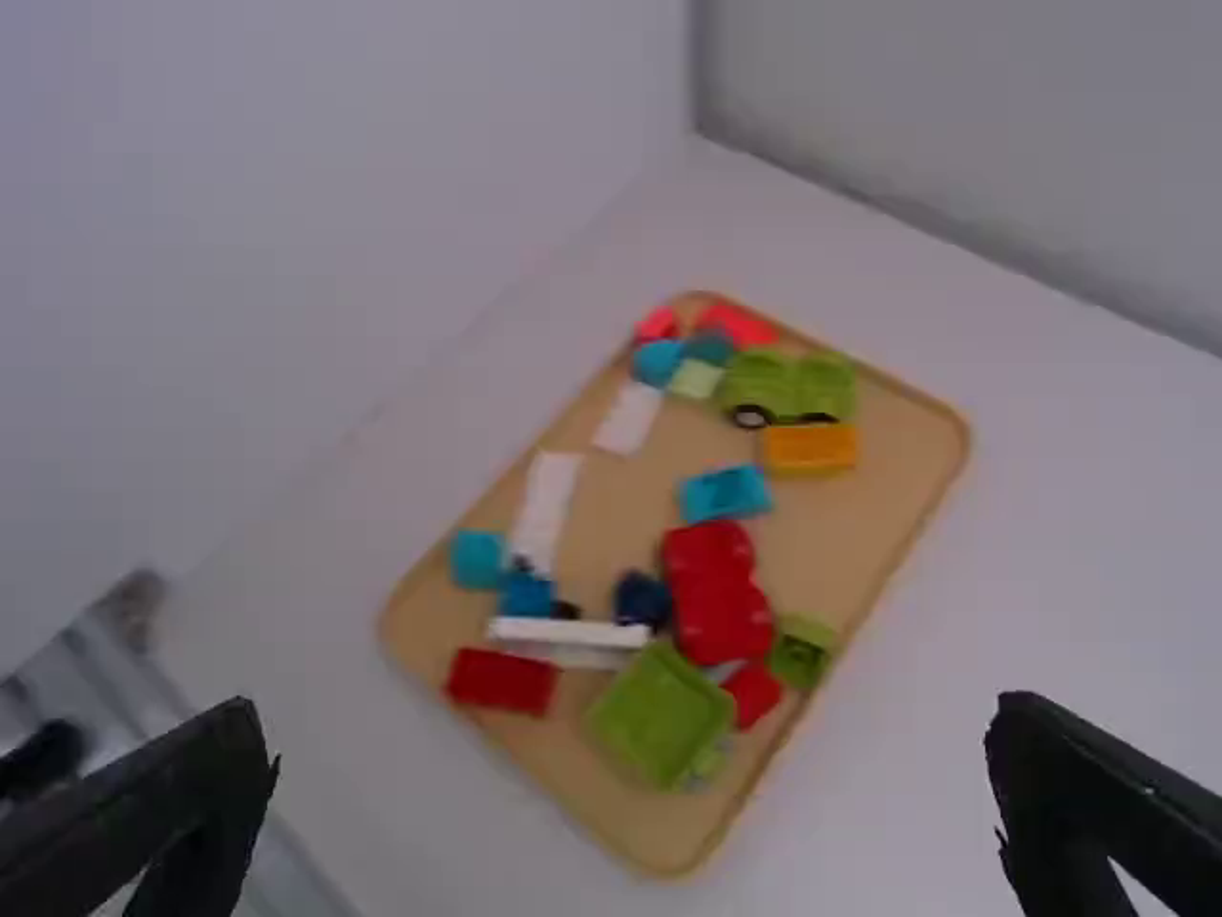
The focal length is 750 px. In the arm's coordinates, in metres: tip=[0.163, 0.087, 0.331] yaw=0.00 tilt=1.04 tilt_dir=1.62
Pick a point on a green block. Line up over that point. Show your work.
Green block: at (663, 717)
Going straight down, the gripper lands at: (689, 900)
Offset right in the picture ≈ -0.010 m
Offset up in the picture ≈ 0.092 m
Picture right, in the arm's axes = (cos(yaw), sin(yaw)) = (cos(0.00), sin(0.00)) = (1.000, 0.000)
Picture up, in the arm's axes = (-sin(yaw), cos(yaw)) = (0.000, 1.000)
Move = offset right · picture right + offset up · picture up = -0.010 · (1.000, 0.000) + 0.092 · (0.000, 1.000) = (-0.010, 0.092) m
Target = tip + move = (0.163, 0.087) + (-0.010, 0.092) = (0.153, 0.179) m
Length of the move = √((-0.010)² + 0.092²) = 0.093 m
Lined up before moving (within 0.02 m)? 0.093 ≥ 0.02, so no
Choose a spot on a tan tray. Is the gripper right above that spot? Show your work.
Tan tray: at (837, 533)
Going straight down, the gripper lands at: (689, 900)
Offset right in the picture ≈ 0.111 m
Offset up in the picture ≈ 0.218 m
Picture right, in the arm's axes = (cos(yaw), sin(yaw)) = (cos(0.00), sin(0.00)) = (1.000, 0.000)
Picture up, in the arm's axes = (-sin(yaw), cos(yaw)) = (0.000, 1.000)
Move = offset right · picture right + offset up · picture up = 0.111 · (1.000, 0.000) + 0.218 · (0.000, 1.000) = (0.111, 0.218) m
Target = tip + move = (0.163, 0.087) + (0.111, 0.218) = (0.274, 0.305) m
Length of the move = √(0.111² + 0.218²) = 0.245 m
Lined up (within 0.02 m)? 0.245 ≥ 0.02, so no
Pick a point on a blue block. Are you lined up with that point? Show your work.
Blue block: at (736, 491)
Going straight down, the gripper lands at: (689, 900)
Offset right in the picture ≈ 0.043 m
Offset up in the picture ≈ 0.243 m
Picture right, in the arm's axes = (cos(yaw), sin(yaw)) = (cos(0.00), sin(0.00)) = (1.000, 0.000)
Picture up, in the arm's axes = (-sin(yaw), cos(yaw)) = (0.000, 1.000)
Move = offset right · picture right + offset up · picture up = 0.043 · (1.000, 0.000) + 0.243 · (0.000, 1.000) = (0.043, 0.243) m
Target = tip + move = (0.163, 0.087) + (0.043, 0.243) = (0.206, 0.330) m
Length of the move = √(0.043² + 0.243²) = 0.247 m
Lined up (within 0.02 m)? 0.247 ≥ 0.02, so no
